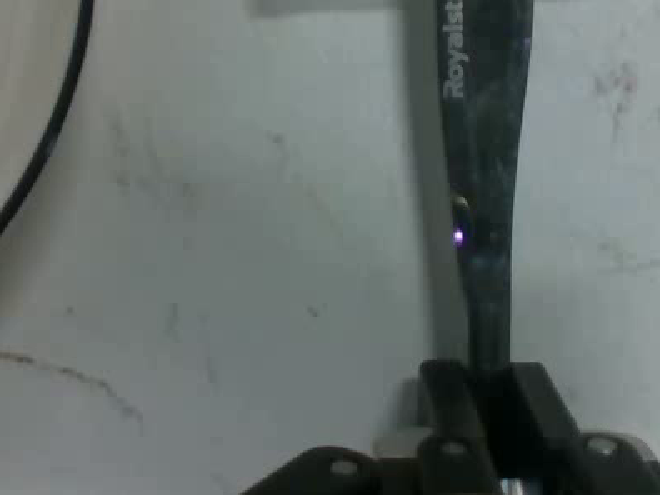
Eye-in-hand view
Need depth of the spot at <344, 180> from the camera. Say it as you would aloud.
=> Twenty-one centimetres.
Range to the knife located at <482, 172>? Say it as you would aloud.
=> Nineteen centimetres.
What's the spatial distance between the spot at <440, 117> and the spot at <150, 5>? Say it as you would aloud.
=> Six centimetres.
